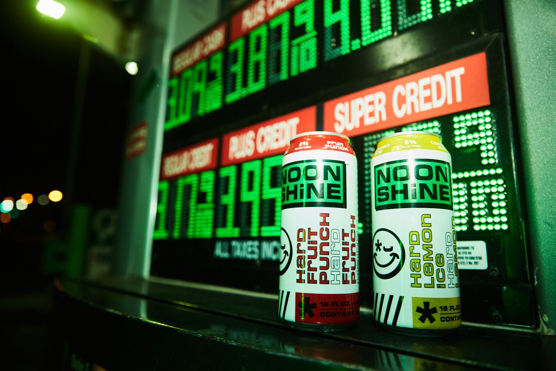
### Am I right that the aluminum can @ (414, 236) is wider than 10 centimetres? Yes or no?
no

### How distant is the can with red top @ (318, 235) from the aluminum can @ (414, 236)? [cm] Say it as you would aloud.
seven centimetres

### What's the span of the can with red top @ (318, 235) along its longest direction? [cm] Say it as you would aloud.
sixteen centimetres

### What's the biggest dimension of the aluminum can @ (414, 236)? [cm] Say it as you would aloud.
fifteen centimetres

